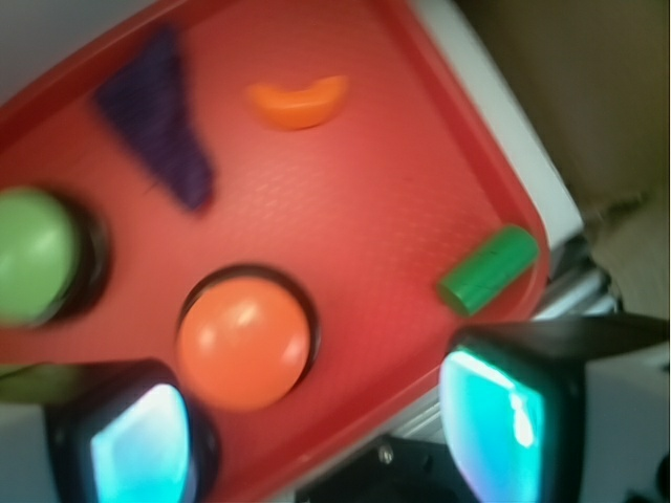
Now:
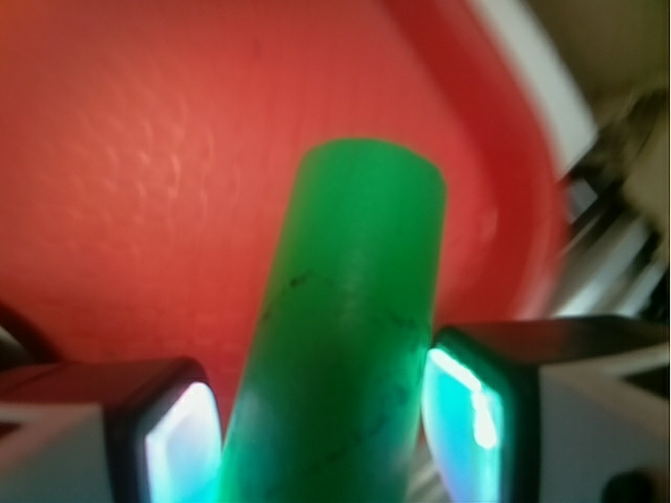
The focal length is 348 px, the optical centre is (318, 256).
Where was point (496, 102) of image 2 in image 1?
[517, 208]
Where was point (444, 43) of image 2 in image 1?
[496, 179]
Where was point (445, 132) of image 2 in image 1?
[492, 216]
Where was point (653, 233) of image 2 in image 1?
[609, 278]
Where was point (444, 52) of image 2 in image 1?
[495, 183]
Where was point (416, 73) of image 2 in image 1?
[482, 188]
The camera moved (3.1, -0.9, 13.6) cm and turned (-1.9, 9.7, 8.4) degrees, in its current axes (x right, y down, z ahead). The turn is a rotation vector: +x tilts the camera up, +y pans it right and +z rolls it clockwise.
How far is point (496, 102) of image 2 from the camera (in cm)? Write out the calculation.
In image 1: (517, 208)
Lens distortion: small
With the camera's turn undone = (517, 208) rotated by (1.9, -9.7, -8.4) degrees = (437, 178)
Parallax in y = 178 - 102 = 76 px
Pixels from centre = 178 - 256 = -78 px
Depth = (focal length * move down - pixels from centre * move ahead) / parallax = (348 * (-0.9) - (-78) * 13.6) / 76 = (-313.2 - (-1060.8)) / 76 = 747.6 / 76 = 9.8 cm
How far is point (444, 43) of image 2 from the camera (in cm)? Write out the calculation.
In image 1: (496, 179)
Lens distortion: too large to triangulate
Depth ~ 9.8 cm
